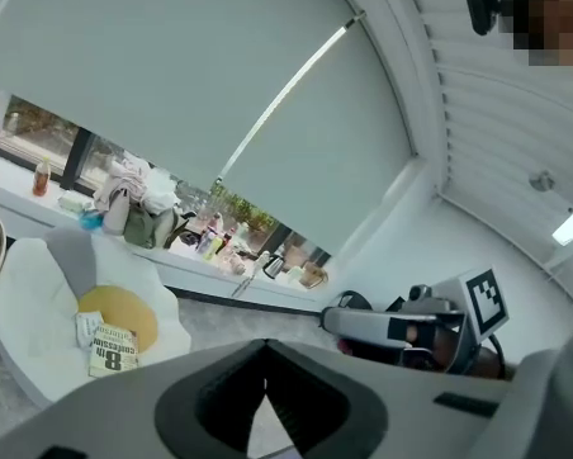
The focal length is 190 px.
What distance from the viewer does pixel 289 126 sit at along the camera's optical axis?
1252 mm

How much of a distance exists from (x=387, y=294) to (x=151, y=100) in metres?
3.278

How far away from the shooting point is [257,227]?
2056mm

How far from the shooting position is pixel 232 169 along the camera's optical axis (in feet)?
3.943

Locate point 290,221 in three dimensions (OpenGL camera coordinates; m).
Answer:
(0.040, 0.073, -1.692)

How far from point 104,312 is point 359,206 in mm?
2300

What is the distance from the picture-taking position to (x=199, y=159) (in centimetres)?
105.8

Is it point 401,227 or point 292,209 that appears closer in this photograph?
point 292,209

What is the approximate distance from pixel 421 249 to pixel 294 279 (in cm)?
203.6

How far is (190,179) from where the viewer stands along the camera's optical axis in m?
1.086

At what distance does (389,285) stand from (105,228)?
3.209 m

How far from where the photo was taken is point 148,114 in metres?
0.789

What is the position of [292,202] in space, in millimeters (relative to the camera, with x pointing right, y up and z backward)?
(48, 226, -1589)

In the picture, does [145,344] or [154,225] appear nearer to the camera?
[145,344]

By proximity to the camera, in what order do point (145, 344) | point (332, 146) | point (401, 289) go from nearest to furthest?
point (145, 344) < point (332, 146) < point (401, 289)

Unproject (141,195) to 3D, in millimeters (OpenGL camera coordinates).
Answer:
(-773, 199, -863)

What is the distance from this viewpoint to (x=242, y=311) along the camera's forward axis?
1.658 metres

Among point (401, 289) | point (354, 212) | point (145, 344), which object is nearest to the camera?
point (145, 344)

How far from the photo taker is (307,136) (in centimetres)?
135.9

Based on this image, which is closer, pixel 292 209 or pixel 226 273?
pixel 226 273

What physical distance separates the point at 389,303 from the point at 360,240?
3.782ft

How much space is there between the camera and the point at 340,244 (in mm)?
2292

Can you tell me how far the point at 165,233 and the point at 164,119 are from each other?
63.2cm
